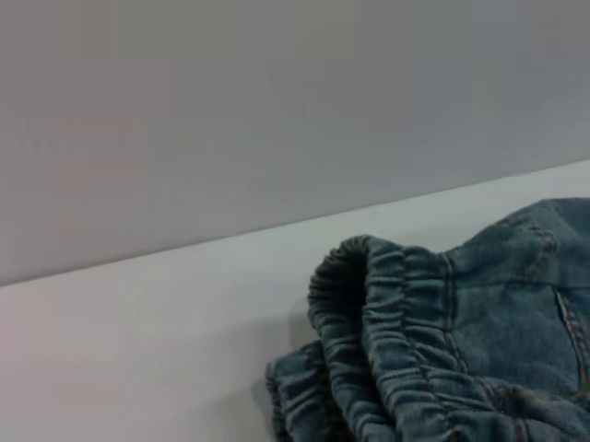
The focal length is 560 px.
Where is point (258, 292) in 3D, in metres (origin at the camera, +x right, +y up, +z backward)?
(-0.017, -0.037, -0.303)

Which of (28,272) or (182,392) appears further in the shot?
(28,272)

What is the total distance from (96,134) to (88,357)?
0.107 metres

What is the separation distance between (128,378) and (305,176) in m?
0.155

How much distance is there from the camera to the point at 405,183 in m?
0.378

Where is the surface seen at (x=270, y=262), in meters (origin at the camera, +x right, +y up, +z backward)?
(-0.011, -0.023, -0.323)

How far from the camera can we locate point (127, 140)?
0.285 m

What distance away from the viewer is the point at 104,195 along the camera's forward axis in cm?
30.0

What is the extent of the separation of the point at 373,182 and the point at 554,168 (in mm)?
158

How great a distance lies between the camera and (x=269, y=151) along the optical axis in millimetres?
320

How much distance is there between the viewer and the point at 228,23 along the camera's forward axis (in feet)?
0.873

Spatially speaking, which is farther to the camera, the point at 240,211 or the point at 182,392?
the point at 240,211

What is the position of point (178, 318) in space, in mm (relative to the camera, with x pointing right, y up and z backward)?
(-56, -48, -286)

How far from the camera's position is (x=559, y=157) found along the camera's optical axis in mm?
424

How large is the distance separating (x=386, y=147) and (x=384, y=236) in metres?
0.055

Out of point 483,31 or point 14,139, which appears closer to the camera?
point 14,139

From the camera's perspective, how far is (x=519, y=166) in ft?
1.352

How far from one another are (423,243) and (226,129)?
0.140 m

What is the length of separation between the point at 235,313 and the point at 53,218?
108 mm

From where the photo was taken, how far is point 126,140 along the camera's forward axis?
28.5cm

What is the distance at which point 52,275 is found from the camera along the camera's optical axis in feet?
1.035
